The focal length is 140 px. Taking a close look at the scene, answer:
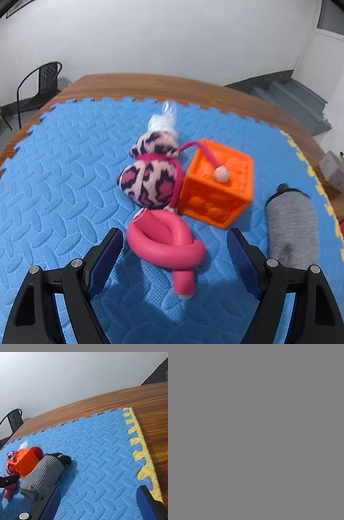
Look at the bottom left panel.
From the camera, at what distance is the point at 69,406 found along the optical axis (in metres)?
0.774

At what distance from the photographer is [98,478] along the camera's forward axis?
239 millimetres

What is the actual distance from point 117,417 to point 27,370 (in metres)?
1.981

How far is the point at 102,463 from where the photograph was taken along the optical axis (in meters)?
0.267

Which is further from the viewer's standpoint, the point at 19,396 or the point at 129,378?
the point at 19,396

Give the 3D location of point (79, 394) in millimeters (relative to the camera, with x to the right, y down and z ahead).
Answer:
(-68, -599, 1983)

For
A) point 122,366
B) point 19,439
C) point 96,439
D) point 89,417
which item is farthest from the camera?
point 122,366

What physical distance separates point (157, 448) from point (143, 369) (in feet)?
5.860

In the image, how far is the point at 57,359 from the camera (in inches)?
68.41

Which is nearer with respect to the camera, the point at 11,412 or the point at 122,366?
the point at 122,366

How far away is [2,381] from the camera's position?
77.65 inches

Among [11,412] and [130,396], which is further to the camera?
[11,412]

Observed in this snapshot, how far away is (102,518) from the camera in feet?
0.559

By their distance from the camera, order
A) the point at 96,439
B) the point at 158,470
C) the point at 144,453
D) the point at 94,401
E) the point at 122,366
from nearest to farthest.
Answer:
1. the point at 158,470
2. the point at 144,453
3. the point at 96,439
4. the point at 94,401
5. the point at 122,366

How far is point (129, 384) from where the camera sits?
1796 mm

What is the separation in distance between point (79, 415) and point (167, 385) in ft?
1.589

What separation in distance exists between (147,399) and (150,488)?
0.439 m

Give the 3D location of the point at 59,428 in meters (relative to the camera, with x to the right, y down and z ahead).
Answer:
(-0.087, -0.028, 0.499)

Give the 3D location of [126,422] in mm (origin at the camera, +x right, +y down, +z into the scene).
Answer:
(115, -38, 367)

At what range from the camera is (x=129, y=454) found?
26.1cm

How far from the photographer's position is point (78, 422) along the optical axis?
1.566ft

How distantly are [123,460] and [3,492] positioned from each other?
30.8 cm

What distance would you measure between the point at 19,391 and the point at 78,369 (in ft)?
3.378
